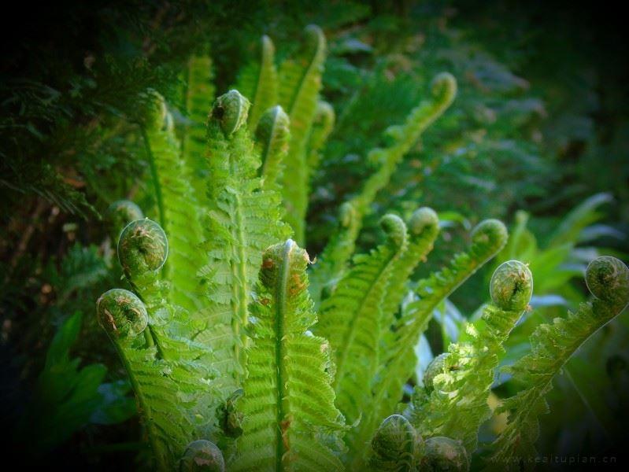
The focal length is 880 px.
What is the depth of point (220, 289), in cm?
58.3
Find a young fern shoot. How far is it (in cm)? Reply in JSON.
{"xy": [234, 234], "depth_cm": 58.2}
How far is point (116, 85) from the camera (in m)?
0.656
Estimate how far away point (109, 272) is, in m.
0.759
